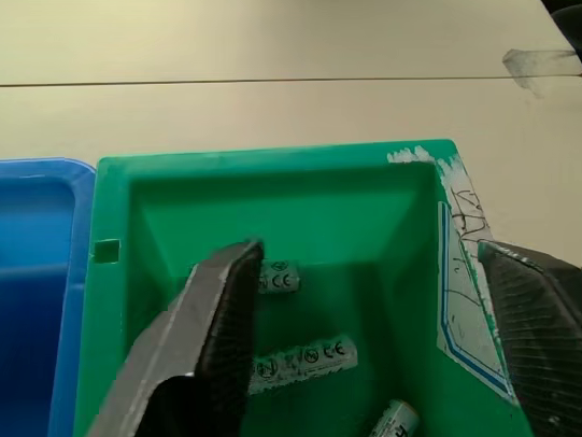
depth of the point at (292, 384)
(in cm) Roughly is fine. Estimated at 18 centimeters.
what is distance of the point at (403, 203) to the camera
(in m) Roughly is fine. Maybe 0.17 meters.
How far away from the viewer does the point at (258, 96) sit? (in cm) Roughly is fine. It's about 27 centimeters away.
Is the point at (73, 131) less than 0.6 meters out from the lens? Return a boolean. true
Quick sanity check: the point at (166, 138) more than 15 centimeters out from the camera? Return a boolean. true
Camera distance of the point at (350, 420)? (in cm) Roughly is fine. I'd say 18 centimeters.
